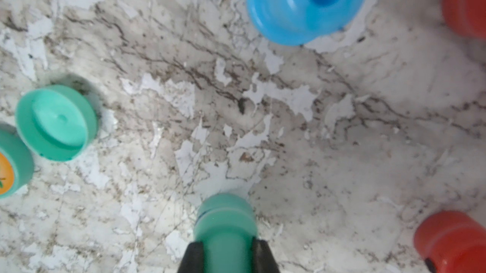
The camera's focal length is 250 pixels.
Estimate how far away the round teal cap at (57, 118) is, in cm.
9.8
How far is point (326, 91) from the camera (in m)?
0.09
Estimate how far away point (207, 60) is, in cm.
9.0
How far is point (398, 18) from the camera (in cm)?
8.4
